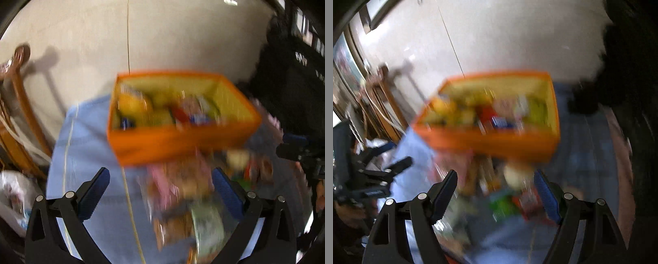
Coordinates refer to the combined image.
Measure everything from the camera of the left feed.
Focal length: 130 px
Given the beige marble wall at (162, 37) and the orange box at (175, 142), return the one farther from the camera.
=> The beige marble wall, it's more distant.
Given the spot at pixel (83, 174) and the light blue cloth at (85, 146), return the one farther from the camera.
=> The light blue cloth at (85, 146), it's more distant.
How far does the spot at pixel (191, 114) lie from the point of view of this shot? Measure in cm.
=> 33.9 centimetres.
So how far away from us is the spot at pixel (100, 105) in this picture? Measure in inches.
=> 14.6 inches, roughly.
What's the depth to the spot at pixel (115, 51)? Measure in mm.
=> Somewhere near 288 millimetres.
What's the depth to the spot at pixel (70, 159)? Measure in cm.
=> Maybe 25.2 centimetres.
